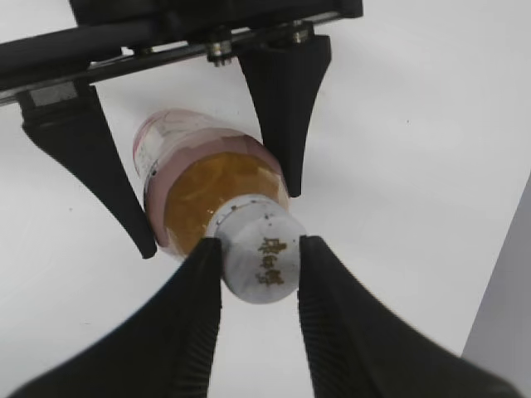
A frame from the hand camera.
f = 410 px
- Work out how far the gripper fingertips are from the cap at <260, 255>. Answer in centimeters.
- Approximately 0.4 cm.
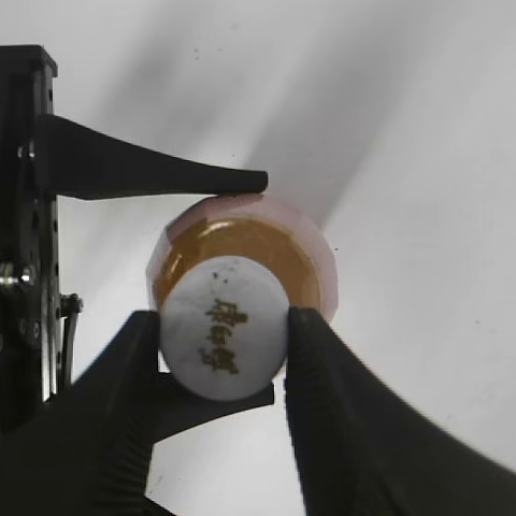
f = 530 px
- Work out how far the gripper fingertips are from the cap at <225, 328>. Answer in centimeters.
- Approximately 0.9 cm.
